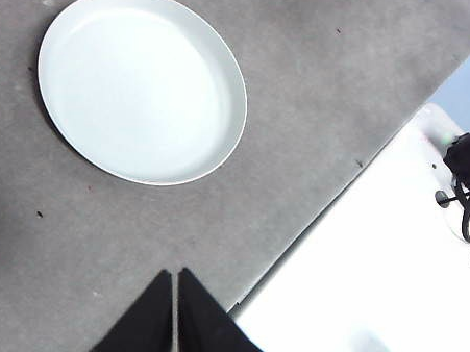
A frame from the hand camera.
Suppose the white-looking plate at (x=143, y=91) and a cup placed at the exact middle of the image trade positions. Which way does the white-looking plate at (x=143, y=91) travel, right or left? right
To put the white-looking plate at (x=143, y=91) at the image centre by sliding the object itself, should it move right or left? right
